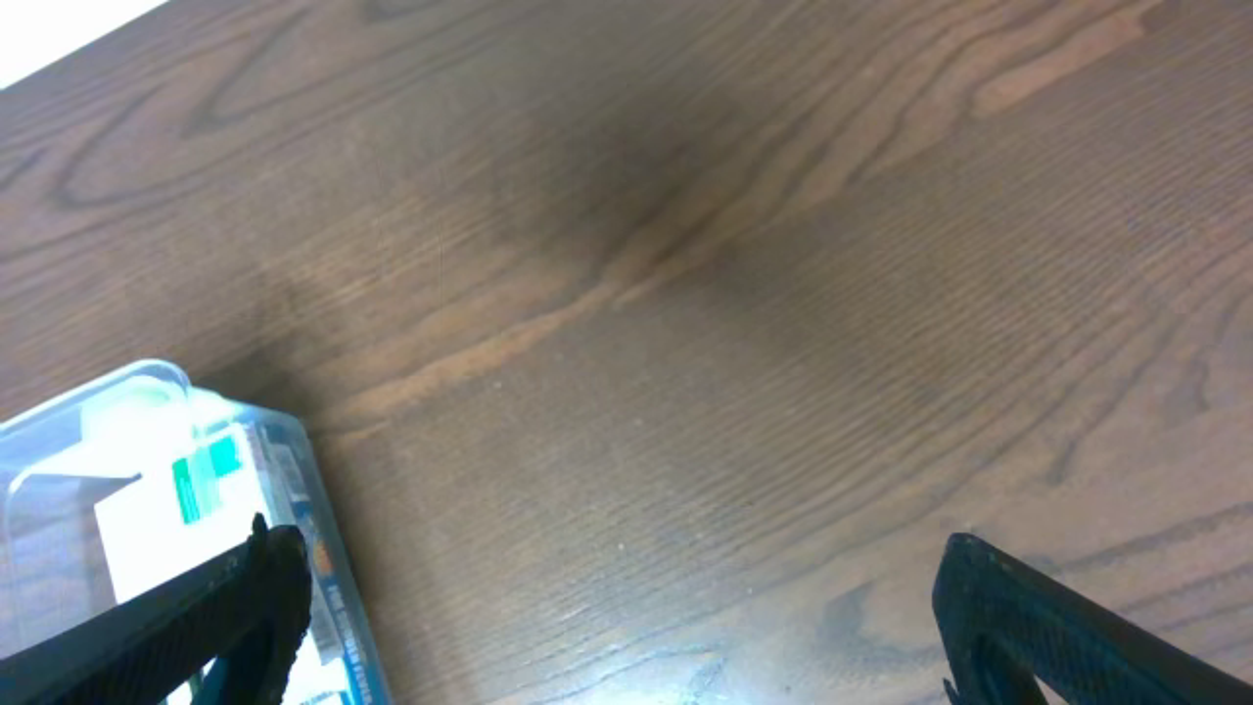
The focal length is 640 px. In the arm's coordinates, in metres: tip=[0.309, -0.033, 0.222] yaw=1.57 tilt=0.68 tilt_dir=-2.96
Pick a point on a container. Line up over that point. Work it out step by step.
Container: at (145, 463)
Going straight down, the gripper lands at: (690, 529)
Error right in the picture ≈ -0.268 m
Error up in the picture ≈ 0.030 m
Picture right, in the arm's axes = (cos(yaw), sin(yaw)) = (cos(1.57), sin(1.57)) = (0.001, 1.000)
Picture up, in the arm's axes = (-sin(yaw), cos(yaw)) = (-1.000, 0.001)
Move = error right * picture right + error up * picture up = -0.268 * (0.001, 1.000) + 0.030 * (-1.000, 0.001) = (-0.030, -0.268) m
Target = tip + move = (0.309, -0.033) + (-0.030, -0.268) = (0.279, -0.301) m
Length of the move = sqrt((-0.030)^2 + (-0.268)^2) = 0.270 m
Lined up before the move (within 0.02 m)? 0.270 >= 0.02, so no
